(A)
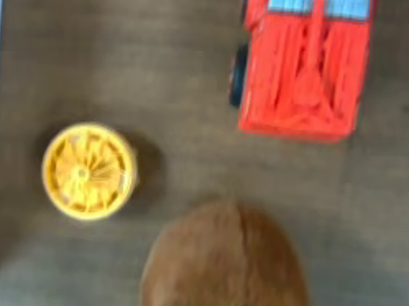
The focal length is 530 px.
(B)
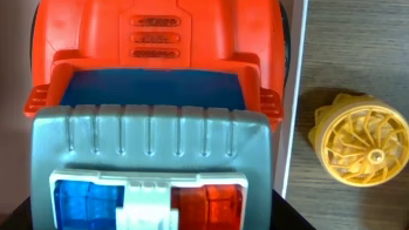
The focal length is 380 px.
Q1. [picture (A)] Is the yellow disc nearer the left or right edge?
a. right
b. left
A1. b

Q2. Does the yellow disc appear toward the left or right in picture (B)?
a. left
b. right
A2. b

